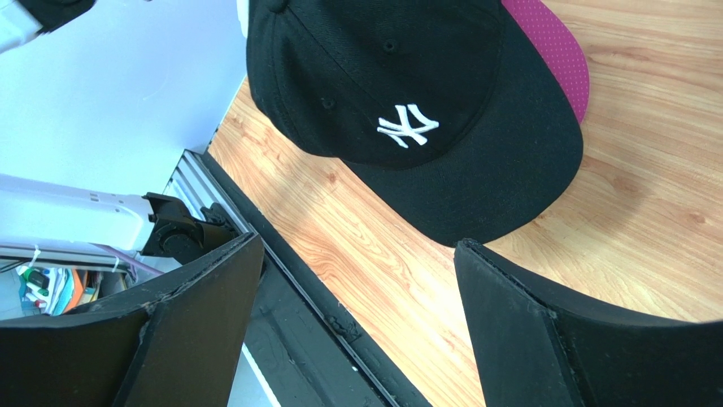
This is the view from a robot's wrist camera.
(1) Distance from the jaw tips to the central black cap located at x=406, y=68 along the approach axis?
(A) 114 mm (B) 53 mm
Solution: A
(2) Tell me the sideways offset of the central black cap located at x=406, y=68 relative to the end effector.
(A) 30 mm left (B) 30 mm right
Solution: B
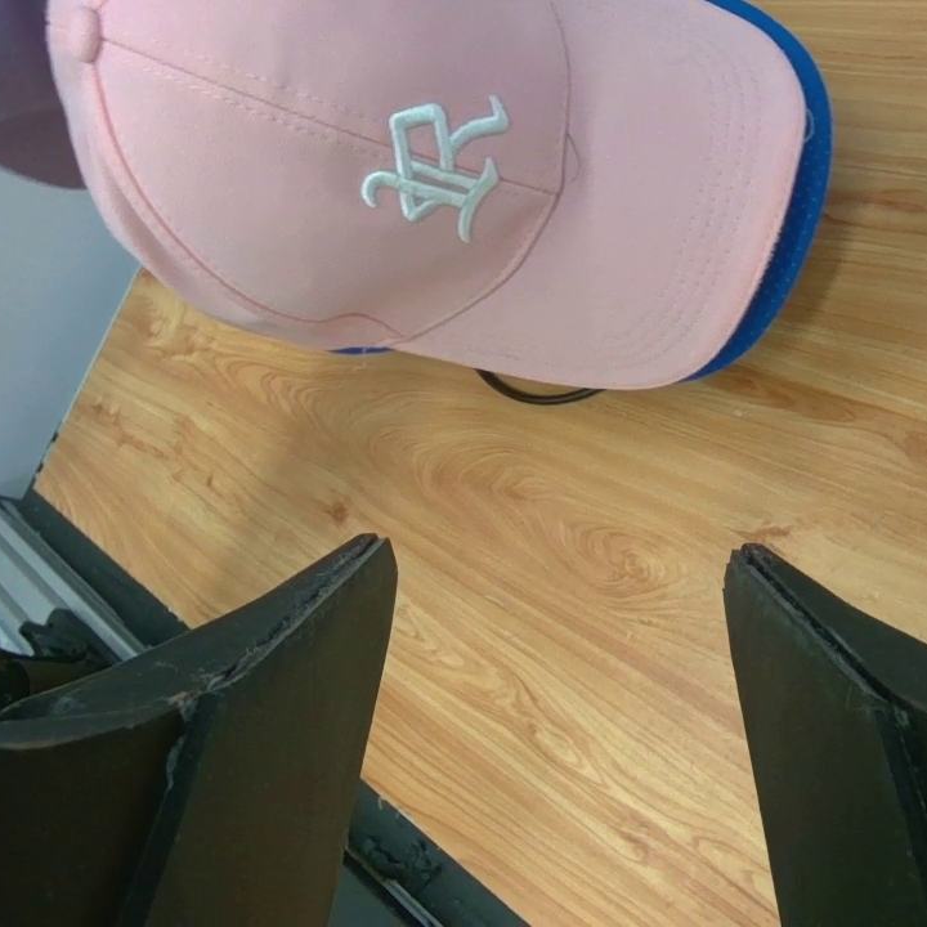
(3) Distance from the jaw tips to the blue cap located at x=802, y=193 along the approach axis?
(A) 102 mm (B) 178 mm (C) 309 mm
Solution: B
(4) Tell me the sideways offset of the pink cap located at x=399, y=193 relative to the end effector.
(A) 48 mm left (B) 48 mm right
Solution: A
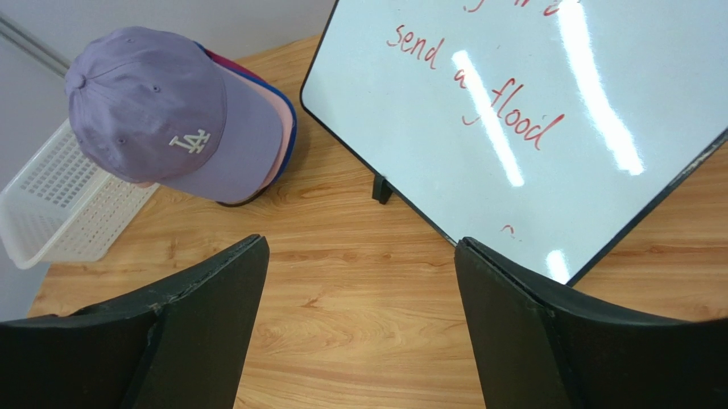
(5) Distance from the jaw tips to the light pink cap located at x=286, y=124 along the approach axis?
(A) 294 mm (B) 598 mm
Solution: A
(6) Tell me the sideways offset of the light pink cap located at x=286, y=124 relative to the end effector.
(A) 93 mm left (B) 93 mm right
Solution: A
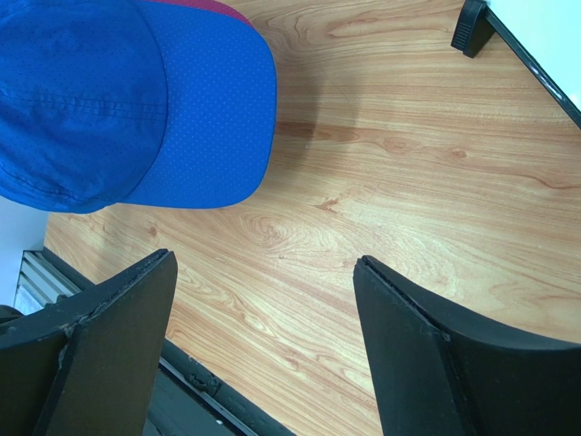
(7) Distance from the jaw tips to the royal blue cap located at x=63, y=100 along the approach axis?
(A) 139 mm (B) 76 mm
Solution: A
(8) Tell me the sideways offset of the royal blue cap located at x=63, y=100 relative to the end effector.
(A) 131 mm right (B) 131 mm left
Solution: B
